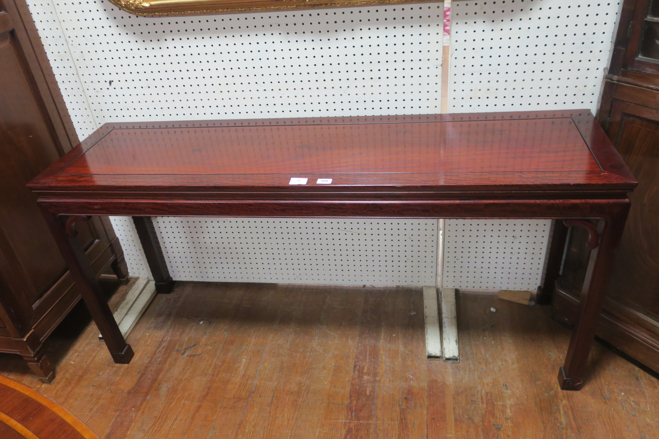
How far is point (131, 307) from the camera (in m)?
2.410
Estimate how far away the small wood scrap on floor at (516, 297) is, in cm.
227.9
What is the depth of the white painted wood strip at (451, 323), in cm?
213.1
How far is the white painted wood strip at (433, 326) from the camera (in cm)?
217.4
